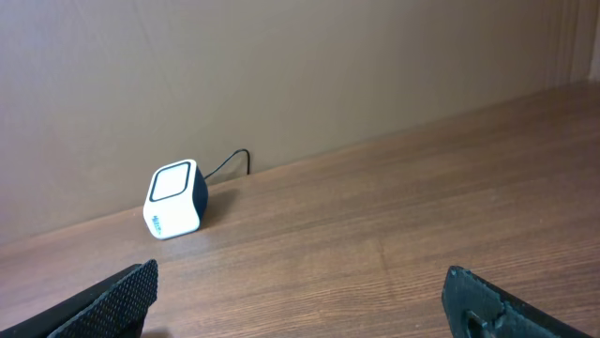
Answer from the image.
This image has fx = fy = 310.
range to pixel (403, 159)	51.7 cm.
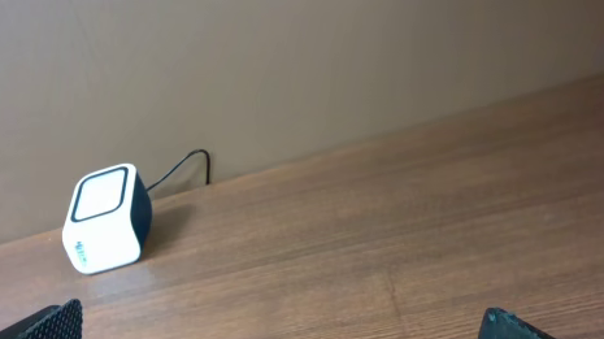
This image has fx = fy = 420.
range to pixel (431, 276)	35.8 cm.
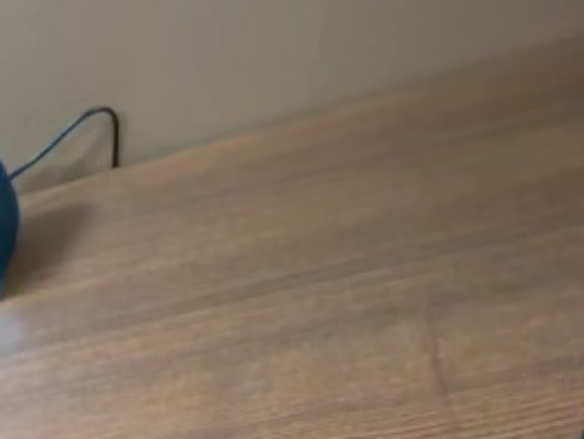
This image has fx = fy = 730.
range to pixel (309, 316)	40.7 cm.
